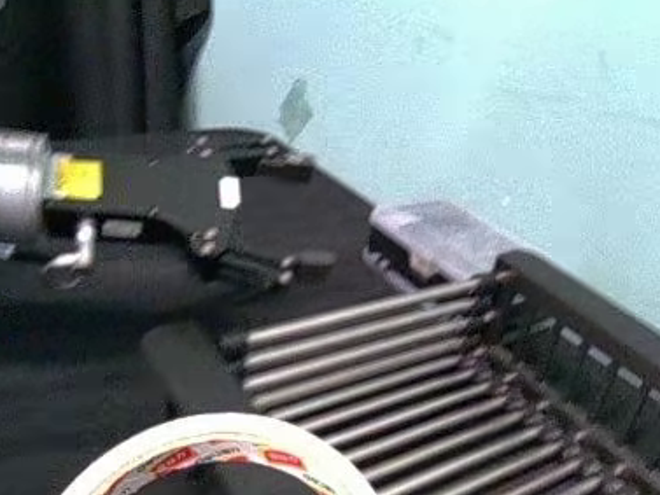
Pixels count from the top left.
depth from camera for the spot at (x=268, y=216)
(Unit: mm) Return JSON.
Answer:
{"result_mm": 693}
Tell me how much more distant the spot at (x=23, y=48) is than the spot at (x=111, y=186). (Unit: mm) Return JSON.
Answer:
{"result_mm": 617}
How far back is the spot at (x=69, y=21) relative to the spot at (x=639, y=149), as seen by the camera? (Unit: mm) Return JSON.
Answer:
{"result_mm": 506}
